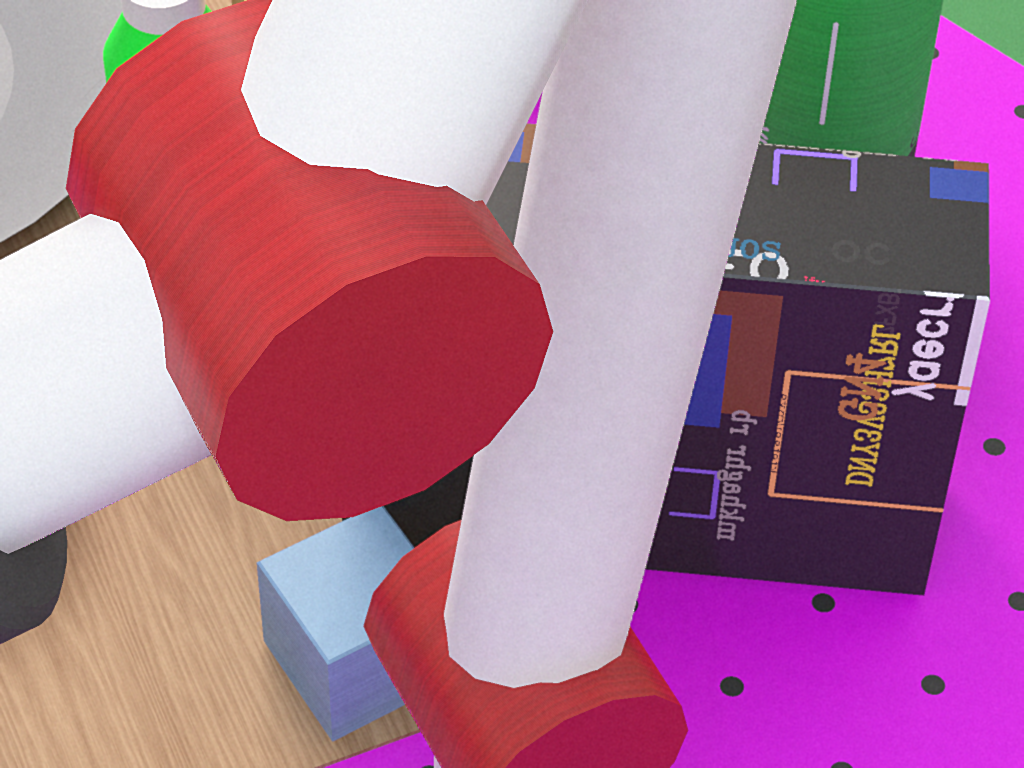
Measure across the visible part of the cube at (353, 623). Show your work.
Actual span ≈ 6.5 cm
Endpoints: (310, 537), (396, 708)
Apparent span = √((396 − 310)² + (708 − 537)²) = 191 px
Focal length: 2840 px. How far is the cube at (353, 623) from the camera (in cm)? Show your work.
Depth = focal length × actual span / apparent span = 2840 × 6.5 / 191 = 96.6 cm
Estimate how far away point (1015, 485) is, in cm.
102.2
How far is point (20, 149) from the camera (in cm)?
110.4
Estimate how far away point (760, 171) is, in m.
0.90
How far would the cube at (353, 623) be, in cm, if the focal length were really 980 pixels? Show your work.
Depth = focal length × actual span / apparent span = 980 × 6.5 / 191 = 33.4 cm
